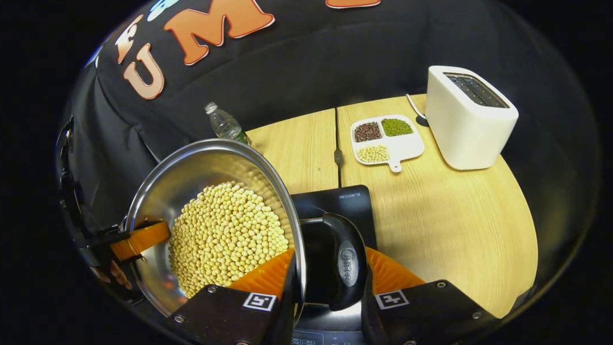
(1) Who's closer to the camera, point [265, 245] or point [181, 232]? Tell me briefly.
Solution: Point [265, 245] is nearer.
(2) Does the camera see point [349, 70] at a greater distance than point [276, 293]?
Solution: Yes
(3) Length of the straight line joining point [193, 208] and point [349, 70]? Tell me briefly.
Solution: I get 580mm.
(4) What's the distance to point [198, 119] from the camera position? Tell me briefly.
Solution: Looks like 641mm.
(5) What's the camera's distance to point [193, 208]? Tell me briefly.
Solution: It's 212mm away.
